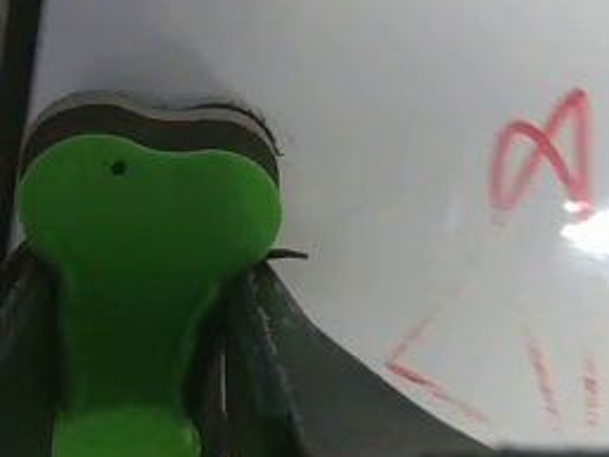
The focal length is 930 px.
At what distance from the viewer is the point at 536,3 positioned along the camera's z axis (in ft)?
0.438

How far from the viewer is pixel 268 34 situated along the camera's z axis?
0.439 feet

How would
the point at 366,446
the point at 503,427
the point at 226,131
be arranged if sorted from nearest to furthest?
the point at 366,446 → the point at 226,131 → the point at 503,427

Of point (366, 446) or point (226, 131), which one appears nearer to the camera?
point (366, 446)

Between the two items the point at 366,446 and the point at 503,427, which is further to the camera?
the point at 503,427

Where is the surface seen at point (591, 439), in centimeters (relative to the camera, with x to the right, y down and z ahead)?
(5.0, 3.7, 17.6)

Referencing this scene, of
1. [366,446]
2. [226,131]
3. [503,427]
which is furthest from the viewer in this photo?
[503,427]

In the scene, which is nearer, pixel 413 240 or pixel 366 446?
pixel 366 446

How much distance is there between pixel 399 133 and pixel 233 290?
36mm

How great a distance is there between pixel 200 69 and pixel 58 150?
1.08 inches

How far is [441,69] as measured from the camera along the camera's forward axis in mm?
139

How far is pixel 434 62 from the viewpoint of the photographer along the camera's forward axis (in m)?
0.138

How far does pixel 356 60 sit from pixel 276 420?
2.67 inches

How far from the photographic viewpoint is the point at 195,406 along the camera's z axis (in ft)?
0.457

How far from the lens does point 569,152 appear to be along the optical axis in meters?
0.147

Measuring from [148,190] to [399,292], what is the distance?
0.053m

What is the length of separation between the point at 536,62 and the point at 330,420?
0.075 meters

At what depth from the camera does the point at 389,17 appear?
13.4 cm

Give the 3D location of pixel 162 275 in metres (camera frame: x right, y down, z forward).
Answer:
(-0.020, 0.007, 0.129)

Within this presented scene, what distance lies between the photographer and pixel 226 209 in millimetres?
126

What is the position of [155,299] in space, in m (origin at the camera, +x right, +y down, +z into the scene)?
(-0.021, 0.010, 0.131)

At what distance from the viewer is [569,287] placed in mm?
158
